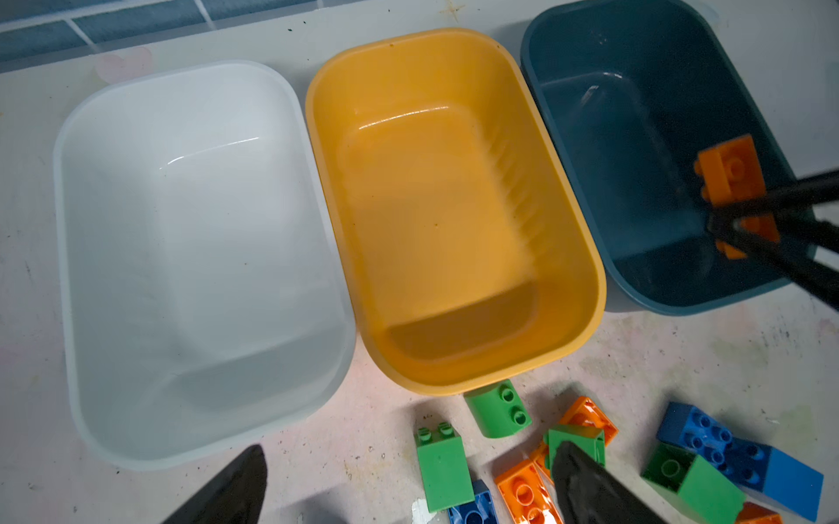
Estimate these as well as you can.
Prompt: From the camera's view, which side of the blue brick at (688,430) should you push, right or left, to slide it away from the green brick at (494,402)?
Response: left

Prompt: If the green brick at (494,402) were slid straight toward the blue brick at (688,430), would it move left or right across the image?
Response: right

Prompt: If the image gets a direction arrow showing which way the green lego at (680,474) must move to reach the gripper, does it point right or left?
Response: left

